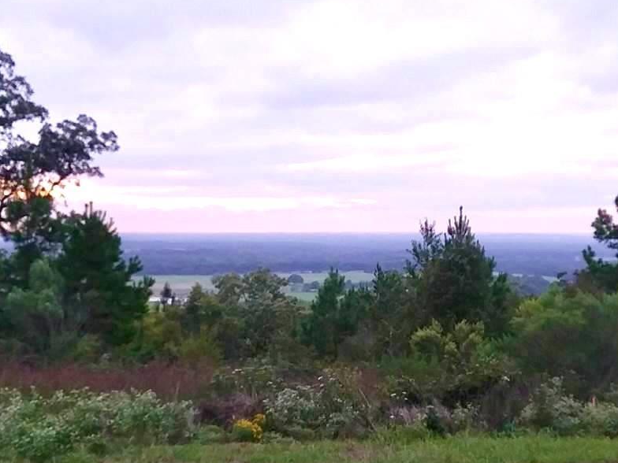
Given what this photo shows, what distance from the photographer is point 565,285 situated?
2446cm

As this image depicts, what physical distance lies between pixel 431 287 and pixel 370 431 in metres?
6.99

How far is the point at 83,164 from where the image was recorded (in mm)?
29167

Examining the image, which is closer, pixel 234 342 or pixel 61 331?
pixel 61 331

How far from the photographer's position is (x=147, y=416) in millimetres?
8316

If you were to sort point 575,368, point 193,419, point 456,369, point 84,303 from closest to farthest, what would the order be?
point 193,419
point 456,369
point 575,368
point 84,303

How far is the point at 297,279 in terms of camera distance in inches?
1299

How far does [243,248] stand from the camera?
45.8 meters

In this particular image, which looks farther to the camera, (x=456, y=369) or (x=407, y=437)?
(x=456, y=369)

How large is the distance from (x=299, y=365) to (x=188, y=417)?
2969 mm

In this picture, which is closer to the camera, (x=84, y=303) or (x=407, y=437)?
(x=407, y=437)

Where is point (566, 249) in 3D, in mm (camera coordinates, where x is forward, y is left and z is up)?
(40018, -10617, -735)

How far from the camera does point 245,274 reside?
111 feet

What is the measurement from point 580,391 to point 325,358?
4.42 m

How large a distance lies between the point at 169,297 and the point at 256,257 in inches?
219

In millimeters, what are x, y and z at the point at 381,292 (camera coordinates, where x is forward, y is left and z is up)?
(19487, -1464, -1228)

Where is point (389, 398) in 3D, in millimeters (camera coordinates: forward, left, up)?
(9642, -799, -1672)

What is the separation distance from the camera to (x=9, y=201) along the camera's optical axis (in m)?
27.8

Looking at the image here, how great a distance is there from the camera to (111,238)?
83.6 ft

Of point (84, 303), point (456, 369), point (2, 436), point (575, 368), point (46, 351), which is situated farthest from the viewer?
point (84, 303)

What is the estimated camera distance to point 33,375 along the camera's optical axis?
10.7m

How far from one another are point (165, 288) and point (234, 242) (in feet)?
52.1

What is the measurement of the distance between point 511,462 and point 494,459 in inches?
5.9
